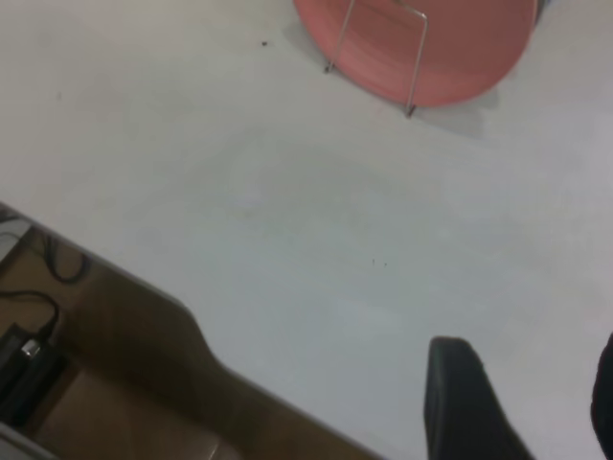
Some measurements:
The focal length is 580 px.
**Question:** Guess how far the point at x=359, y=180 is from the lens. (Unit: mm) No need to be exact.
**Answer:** ~480 mm

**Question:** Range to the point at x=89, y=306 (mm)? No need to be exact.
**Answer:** ~1234 mm

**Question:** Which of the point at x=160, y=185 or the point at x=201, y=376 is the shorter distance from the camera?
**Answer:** the point at x=160, y=185

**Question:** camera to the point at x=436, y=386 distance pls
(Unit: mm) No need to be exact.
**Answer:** ~112 mm

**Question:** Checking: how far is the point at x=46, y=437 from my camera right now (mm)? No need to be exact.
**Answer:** ~1127 mm

